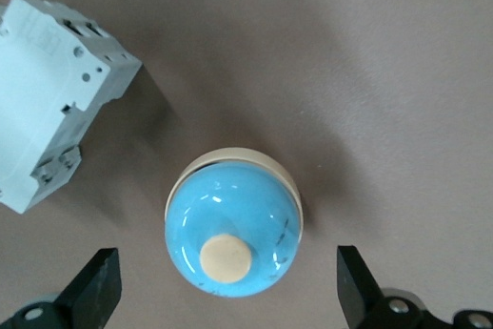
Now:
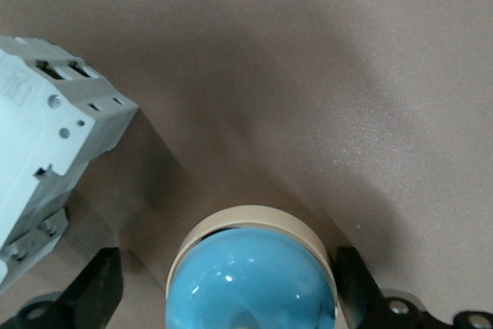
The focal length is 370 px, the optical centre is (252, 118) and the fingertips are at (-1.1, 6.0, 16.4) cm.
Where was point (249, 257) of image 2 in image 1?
[232, 184]
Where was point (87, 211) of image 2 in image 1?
[96, 150]
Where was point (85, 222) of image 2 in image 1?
[95, 160]
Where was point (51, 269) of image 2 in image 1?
[66, 200]
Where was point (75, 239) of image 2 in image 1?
[87, 174]
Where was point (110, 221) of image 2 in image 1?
[116, 159]
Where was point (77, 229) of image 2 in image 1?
[88, 165]
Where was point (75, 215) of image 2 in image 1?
[87, 153]
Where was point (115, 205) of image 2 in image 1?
[120, 145]
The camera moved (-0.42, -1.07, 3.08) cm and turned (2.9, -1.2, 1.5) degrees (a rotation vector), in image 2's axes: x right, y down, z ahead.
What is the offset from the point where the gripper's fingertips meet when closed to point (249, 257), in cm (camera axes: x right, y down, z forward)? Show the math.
Match in image 1: (232, 184)
Lens distortion: small
With the camera's turn undone = (232, 184) rotated by (-2.9, 1.2, -1.5) degrees = (242, 204)
Shift in y = 204 - 257 = -53 px
Pixels from centre = 204 - 118 = 86 px
Depth = (focal length · move down - pixels from centre · move ahead) / shift = (370 · (-1.07) - 86 · 3.08) / (-53) = (-395.9 - 264.88) / (-53) = -660.78 / (-53) = 12.5 cm
Right of the camera = (x - centre x) · depth / focal length = (249 - 252) · 12.5 / 370 = -0.1 cm
Down from the camera = (y - centre y) · depth / focal length = (257 - 118) · 12.5 / 370 = 4.7 cm
Offset = (right, down, depth) - fingertips = (-0.1, 4.7, 12.5) - (-1.1, 6.0, 16.4) = (1.0, -1.3, -3.9) cm
Would closing now pinch that exact spot? maybe
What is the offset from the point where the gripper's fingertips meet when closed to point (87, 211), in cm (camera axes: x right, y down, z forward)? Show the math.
Match in image 1: (96, 150)
Lens distortion: small
With the camera's turn undone = (96, 150) rotated by (-2.9, 1.2, -1.5) degrees = (105, 173)
Shift in y = 173 - 211 = -38 px
Pixels from centre = 173 - 118 = 55 px
Depth = (focal length · move down - pixels from centre · move ahead) / shift = (370 · (-1.07) - 55 · 3.08) / (-38) = (-395.9 - 169.4) / (-38) = -565.3 / (-38) = 14.9 cm
Right of the camera = (x - centre x) · depth / focal length = (87 - 252) · 14.9 / 370 = -6.6 cm
Down from the camera = (y - centre y) · depth / focal length = (211 - 118) · 14.9 / 370 = 3.7 cm
Offset = (right, down, depth) - fingertips = (-6.6, 3.7, 14.9) - (-1.1, 6.0, 16.4) = (-5.5, -2.3, -1.5) cm
Would closing now pinch that exact spot? no
